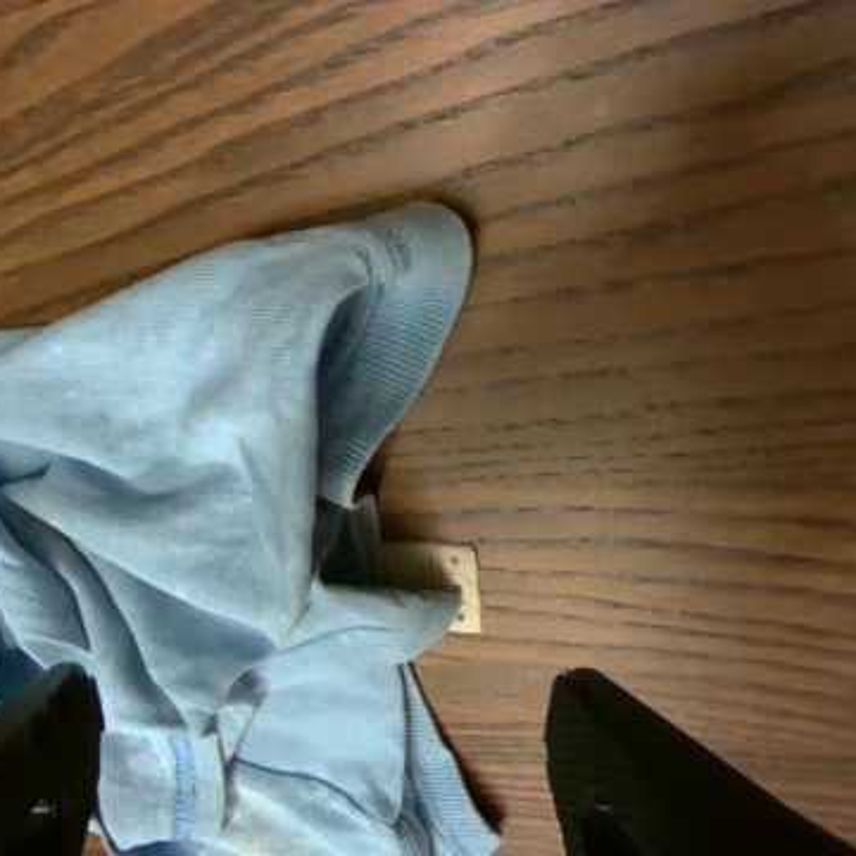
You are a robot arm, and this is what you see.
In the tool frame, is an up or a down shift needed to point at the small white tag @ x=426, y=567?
Down
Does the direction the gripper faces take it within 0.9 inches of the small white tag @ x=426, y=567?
No
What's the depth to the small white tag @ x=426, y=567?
7.6 inches
